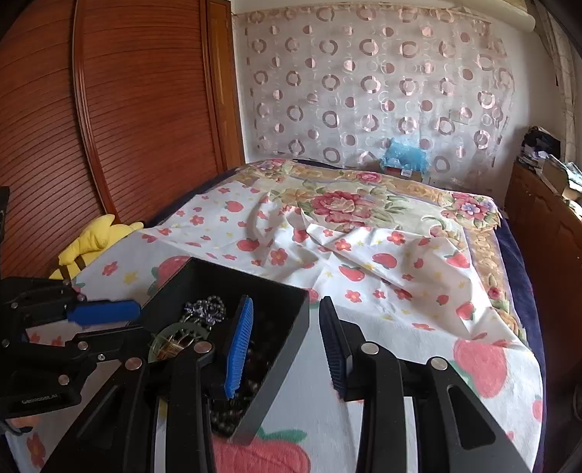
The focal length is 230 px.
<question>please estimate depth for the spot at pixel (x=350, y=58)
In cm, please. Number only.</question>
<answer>138.5</answer>
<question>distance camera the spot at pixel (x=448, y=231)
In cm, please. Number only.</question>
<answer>79.2</answer>
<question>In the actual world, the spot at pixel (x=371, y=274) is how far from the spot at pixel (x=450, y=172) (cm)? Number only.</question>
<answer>149.6</answer>
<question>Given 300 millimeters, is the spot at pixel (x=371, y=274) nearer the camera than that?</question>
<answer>No.</answer>
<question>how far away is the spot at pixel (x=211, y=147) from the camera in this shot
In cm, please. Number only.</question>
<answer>117.1</answer>
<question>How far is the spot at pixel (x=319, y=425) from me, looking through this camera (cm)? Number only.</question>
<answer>13.6</answer>
